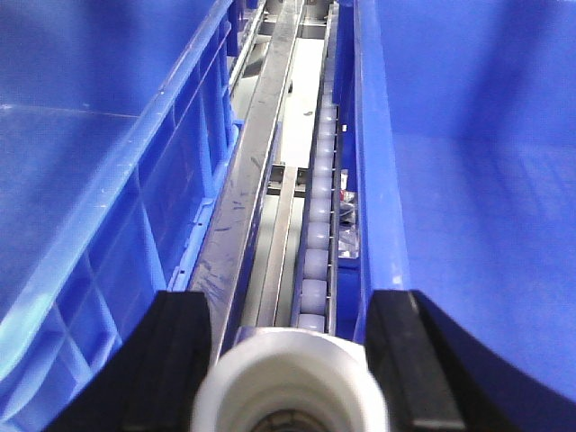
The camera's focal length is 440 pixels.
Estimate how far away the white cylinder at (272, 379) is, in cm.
8.8
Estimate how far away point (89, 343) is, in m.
0.22
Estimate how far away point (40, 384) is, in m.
0.18
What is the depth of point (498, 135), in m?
0.52
